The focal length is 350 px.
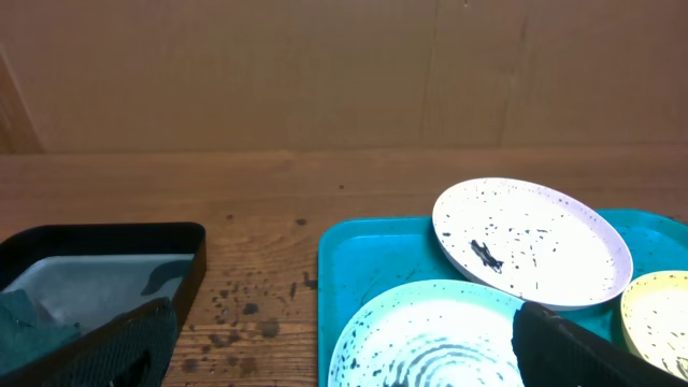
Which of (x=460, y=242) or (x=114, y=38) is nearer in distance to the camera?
(x=460, y=242)

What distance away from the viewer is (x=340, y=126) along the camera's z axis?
605 millimetres

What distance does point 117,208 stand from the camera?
45.3 centimetres

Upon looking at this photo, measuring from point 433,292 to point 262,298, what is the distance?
15.3 centimetres

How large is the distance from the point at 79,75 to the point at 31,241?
340mm

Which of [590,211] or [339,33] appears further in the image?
[339,33]

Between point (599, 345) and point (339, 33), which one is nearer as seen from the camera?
point (599, 345)

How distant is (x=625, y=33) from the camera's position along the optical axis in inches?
21.60

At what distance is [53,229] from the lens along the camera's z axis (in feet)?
1.116

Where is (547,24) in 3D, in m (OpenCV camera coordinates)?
(0.316, -0.265, 0.538)

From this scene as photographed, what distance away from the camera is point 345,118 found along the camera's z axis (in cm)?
59.9

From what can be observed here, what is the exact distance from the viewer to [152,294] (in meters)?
0.314

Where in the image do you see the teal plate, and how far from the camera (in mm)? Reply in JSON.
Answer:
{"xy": [430, 339], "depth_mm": 273}

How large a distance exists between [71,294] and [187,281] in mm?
117

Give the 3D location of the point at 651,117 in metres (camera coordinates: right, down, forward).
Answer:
(0.548, -0.137, 0.617)

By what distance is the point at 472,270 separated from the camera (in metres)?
0.311

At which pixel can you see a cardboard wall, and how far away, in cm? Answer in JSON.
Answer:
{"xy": [323, 75], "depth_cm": 56.3}

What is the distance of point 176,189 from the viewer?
0.493 meters

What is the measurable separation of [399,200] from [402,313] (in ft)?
0.668
